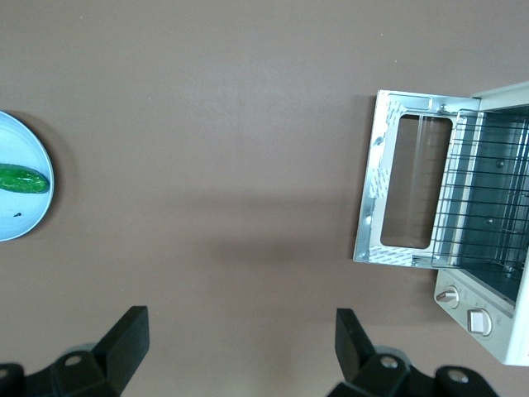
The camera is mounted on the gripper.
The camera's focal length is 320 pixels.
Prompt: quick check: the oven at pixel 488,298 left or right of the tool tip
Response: right

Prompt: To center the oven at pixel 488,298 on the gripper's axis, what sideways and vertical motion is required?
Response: 0.319m right, then 0.123m down

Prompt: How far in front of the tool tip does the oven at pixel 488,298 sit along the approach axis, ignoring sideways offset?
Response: 0.279m

